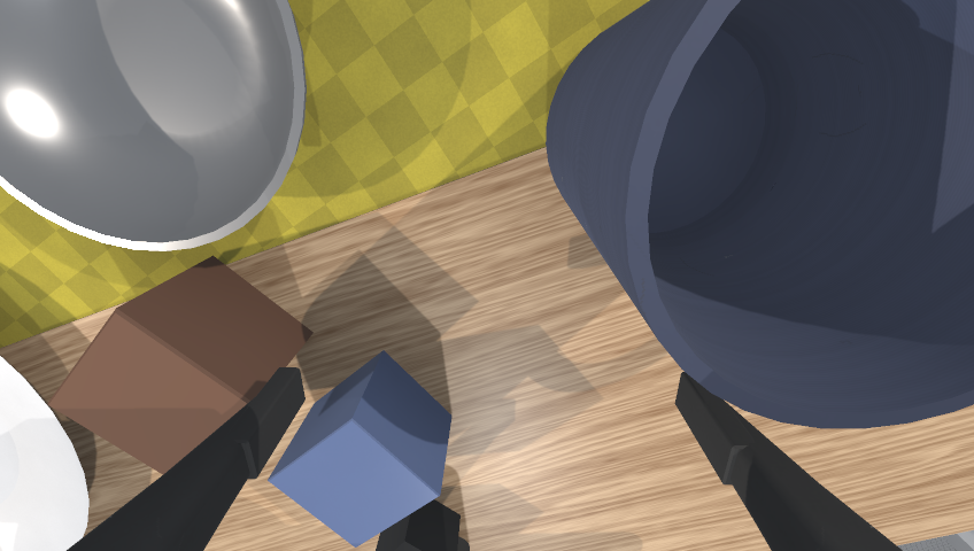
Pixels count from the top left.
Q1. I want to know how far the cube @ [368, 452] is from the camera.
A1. 156 mm

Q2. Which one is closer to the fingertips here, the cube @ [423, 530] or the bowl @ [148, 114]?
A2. the cube

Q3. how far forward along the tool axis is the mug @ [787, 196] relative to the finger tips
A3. 27 mm

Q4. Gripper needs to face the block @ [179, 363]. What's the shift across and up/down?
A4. 98 mm to the left and 0 mm up

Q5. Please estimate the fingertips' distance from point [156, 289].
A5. 117 mm

